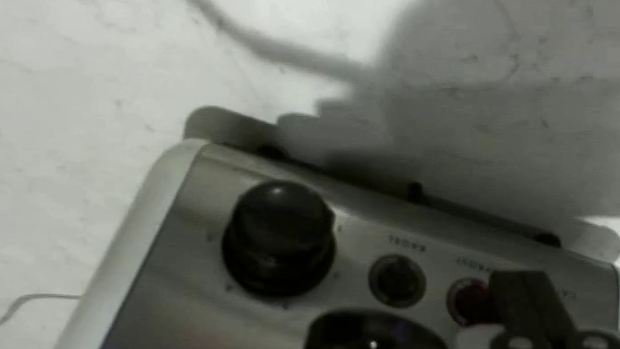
| the knob at (278, 234) grasp width | 2.8 cm |
